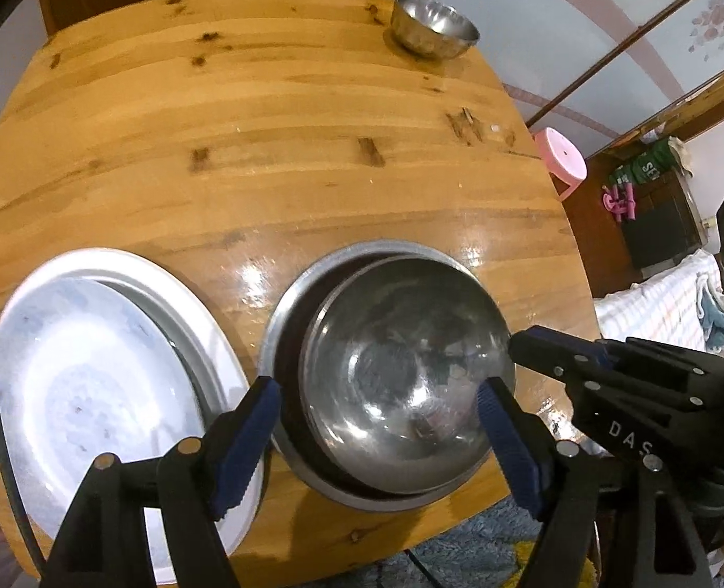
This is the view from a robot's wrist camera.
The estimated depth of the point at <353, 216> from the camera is 235 mm.
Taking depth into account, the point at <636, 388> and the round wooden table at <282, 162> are 256 mm apart.
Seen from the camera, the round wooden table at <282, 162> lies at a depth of 227 mm.
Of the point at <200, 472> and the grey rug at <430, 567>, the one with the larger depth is the grey rug at <430, 567>.
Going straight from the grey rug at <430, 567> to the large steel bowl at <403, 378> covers 185 mm.
